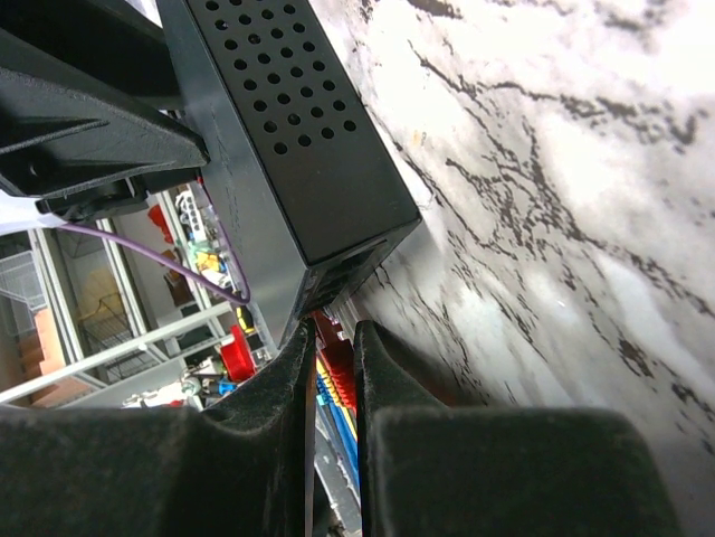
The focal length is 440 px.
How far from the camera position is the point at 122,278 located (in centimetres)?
215.8

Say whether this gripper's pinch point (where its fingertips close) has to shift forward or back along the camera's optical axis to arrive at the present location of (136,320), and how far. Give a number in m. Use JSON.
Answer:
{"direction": "forward", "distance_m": 1.976}

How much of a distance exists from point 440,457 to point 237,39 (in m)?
0.088

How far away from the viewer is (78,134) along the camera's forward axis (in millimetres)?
162

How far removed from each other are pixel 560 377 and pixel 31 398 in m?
2.602

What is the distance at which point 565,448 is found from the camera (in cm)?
3.1

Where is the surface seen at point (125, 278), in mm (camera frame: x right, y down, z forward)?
(-1172, 32, 2166)

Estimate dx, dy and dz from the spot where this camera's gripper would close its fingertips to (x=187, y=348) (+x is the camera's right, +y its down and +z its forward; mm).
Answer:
(-913, 386, 2157)

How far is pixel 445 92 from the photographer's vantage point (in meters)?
0.065

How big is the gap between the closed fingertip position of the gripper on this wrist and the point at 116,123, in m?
0.109

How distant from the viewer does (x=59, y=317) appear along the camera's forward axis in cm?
205.9

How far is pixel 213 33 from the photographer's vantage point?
3.44 inches

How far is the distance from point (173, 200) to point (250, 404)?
254.1cm

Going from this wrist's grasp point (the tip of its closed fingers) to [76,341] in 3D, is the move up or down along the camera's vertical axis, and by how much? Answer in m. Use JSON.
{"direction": "down", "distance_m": 0.309}

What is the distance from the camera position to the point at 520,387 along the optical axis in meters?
0.078

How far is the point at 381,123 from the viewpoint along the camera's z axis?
0.086 metres

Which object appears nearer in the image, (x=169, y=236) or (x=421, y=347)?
(x=421, y=347)

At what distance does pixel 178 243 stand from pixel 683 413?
245.2 centimetres

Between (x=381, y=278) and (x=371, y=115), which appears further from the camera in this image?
(x=381, y=278)

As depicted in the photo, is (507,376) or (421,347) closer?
(507,376)

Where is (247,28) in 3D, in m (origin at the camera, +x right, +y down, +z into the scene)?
(-0.023, -0.050, 0.089)

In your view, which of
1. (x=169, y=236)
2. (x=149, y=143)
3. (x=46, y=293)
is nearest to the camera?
(x=149, y=143)

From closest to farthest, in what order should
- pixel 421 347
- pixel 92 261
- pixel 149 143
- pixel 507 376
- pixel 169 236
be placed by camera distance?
pixel 507 376 < pixel 421 347 < pixel 149 143 < pixel 92 261 < pixel 169 236

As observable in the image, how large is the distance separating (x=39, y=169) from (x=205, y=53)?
0.434ft

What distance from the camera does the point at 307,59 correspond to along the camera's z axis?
0.295 feet

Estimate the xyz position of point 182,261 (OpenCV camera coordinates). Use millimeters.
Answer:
(-926, -54, 2266)

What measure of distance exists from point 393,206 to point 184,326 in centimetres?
220.5
